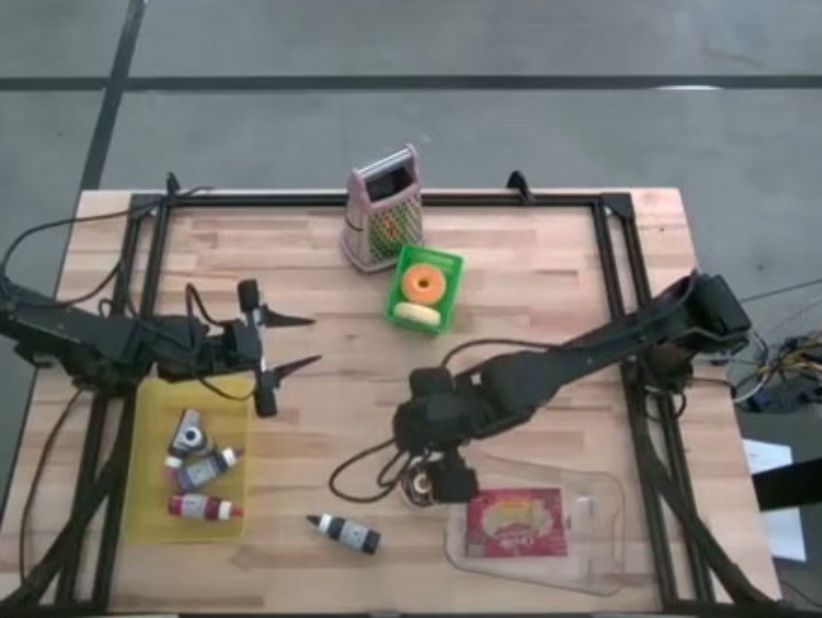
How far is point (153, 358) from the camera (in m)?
0.75
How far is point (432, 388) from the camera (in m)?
0.84
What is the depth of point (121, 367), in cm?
76.3
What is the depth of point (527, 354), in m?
0.68
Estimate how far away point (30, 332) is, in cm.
82.0
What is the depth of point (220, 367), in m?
0.78
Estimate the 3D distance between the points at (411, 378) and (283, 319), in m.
0.20
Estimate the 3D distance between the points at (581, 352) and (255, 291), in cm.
42.1
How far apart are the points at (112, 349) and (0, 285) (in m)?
0.15
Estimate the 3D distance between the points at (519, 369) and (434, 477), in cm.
21.0
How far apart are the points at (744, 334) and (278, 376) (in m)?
0.56
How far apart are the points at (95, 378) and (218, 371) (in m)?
0.24
